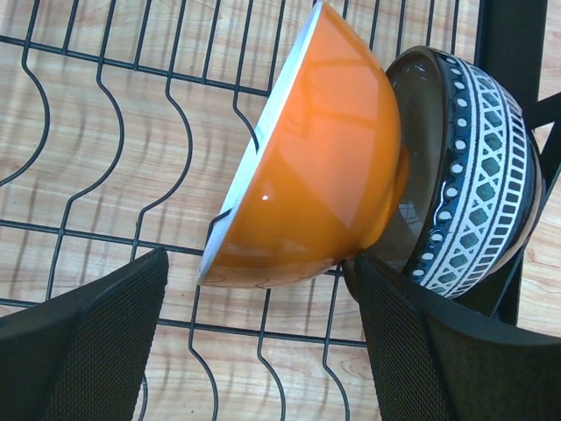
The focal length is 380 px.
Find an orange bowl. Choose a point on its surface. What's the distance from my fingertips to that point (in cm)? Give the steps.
Where the fingertips would meet: pixel (260, 258), depth ≈ 14.9 cm
Orange bowl: pixel (318, 184), depth ≈ 11.3 cm
Forward = object depth - fingertip depth = 11.3 - 14.9 = -3.6 cm
Right of the fingertips ≈ 1.9 cm
Down from the fingertips ≈ -2.7 cm
Straight-line distance = √(forward² + right² + down²) = √((-3.6)² + 1.9² + (-2.7)²) = 4.9 cm
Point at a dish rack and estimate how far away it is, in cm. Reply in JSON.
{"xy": [504, 52], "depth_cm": 20.5}
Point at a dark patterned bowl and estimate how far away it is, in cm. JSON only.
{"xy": [460, 228], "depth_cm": 11.8}
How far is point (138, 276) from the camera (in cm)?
11.8
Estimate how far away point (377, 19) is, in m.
0.242
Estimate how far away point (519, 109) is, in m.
0.133
